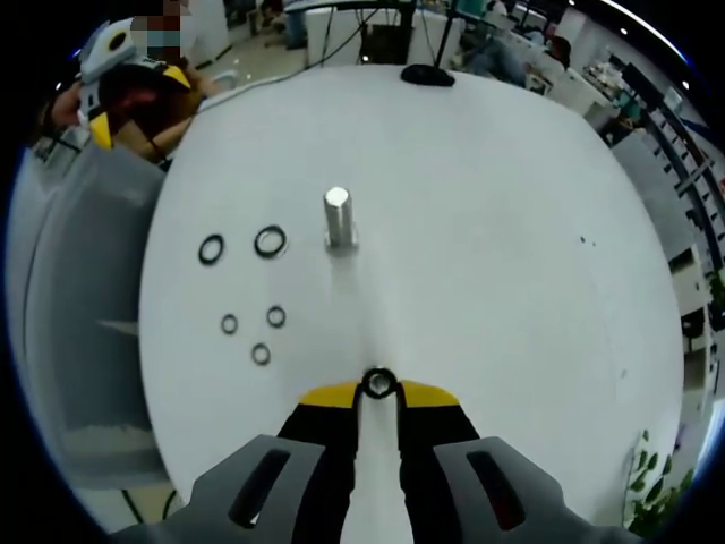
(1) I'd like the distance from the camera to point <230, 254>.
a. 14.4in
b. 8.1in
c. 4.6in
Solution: b
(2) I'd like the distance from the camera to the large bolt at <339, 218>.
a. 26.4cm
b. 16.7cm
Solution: b
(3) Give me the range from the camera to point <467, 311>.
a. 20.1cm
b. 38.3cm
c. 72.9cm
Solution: a
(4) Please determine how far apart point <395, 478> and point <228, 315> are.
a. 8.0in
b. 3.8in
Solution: a
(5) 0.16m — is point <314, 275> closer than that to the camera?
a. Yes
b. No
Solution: b
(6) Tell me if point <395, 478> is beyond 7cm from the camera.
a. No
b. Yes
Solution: b
